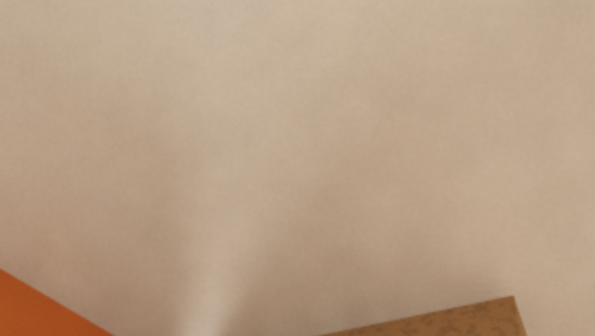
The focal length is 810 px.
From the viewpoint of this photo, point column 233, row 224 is 13.5 cm away.
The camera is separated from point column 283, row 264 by 13.7 cm.
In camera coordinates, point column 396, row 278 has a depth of 13.4 cm.
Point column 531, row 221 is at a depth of 12.7 cm.
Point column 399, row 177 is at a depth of 12.8 cm.
